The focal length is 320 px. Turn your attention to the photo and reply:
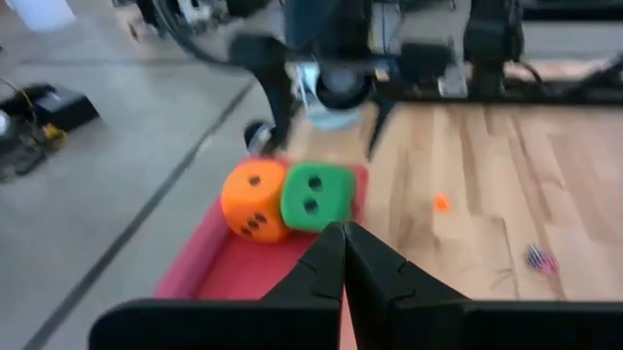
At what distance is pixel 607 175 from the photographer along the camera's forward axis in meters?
0.430

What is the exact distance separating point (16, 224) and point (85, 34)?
13.106 feet

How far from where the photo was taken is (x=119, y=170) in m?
2.112

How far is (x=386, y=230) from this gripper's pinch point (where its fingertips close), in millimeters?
322

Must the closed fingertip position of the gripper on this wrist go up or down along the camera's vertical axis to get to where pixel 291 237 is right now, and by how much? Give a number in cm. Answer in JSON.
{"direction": "down", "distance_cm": 6.2}

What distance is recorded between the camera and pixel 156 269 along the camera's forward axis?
1474 millimetres

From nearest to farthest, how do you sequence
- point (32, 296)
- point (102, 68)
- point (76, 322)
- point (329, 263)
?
1. point (329, 263)
2. point (76, 322)
3. point (32, 296)
4. point (102, 68)

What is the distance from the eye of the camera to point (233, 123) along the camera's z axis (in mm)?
2339

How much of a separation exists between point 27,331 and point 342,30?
182.1 cm

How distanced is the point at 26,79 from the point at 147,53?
136.3 cm

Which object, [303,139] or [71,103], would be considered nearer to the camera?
[303,139]

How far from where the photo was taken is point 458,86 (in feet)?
1.981

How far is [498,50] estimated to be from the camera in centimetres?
50.5

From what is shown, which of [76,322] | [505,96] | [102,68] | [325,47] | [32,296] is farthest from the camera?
[102,68]

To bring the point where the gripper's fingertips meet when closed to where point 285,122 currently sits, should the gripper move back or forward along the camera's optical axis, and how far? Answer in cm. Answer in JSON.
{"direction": "forward", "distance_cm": 18.9}

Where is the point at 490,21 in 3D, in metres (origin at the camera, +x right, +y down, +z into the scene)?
(0.274, -0.243, 0.487)

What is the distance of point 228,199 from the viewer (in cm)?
38.7

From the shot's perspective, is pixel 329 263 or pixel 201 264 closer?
pixel 329 263

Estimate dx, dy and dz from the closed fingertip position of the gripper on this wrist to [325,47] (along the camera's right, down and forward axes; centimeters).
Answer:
(-0.1, -12.7, 15.0)

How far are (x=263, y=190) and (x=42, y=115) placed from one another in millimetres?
3088

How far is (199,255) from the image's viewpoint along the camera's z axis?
1.280 feet

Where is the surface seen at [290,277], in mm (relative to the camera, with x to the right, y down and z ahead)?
(-5, 21, 66)

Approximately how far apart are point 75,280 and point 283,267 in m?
1.606

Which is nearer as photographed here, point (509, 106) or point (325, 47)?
point (325, 47)

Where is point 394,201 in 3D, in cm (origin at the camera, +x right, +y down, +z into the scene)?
(11.4, 3.4, 44.9)

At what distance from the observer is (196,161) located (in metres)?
2.066

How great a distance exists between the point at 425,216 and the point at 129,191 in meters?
1.991
